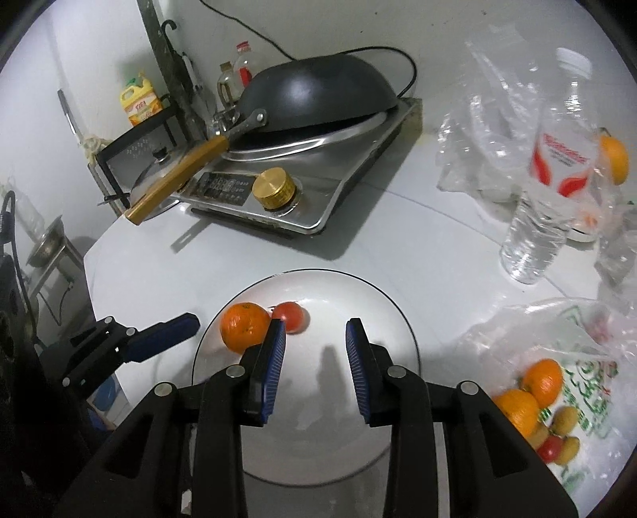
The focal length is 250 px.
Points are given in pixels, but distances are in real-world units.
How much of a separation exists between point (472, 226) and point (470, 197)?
2.41 inches

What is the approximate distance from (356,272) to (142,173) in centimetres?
64.3

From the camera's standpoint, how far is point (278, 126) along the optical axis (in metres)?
0.310

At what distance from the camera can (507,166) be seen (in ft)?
0.607

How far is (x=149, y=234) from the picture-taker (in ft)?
1.373

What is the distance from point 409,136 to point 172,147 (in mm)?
1016

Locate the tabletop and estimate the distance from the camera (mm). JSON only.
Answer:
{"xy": [418, 239], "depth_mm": 259}

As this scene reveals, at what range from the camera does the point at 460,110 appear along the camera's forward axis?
0.219 metres

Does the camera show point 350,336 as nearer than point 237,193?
Yes

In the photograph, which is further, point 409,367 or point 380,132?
point 380,132

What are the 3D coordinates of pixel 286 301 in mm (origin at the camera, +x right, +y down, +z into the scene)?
(-24, 35, 206)

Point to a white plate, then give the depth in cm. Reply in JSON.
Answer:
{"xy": [382, 307], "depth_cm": 18.5}

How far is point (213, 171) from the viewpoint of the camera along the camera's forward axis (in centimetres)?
32.2

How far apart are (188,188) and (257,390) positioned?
35.0 cm

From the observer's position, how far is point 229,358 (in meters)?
0.196

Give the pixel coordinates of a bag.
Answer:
(573, 383)

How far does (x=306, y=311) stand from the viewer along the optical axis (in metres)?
0.219

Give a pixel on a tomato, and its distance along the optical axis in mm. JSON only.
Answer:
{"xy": [293, 316], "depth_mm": 198}

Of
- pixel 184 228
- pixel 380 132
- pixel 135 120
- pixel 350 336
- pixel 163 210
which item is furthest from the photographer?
pixel 135 120

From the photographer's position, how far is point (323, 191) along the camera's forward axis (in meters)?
0.226

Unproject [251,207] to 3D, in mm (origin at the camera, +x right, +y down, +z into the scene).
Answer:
(-68, -56, 252)
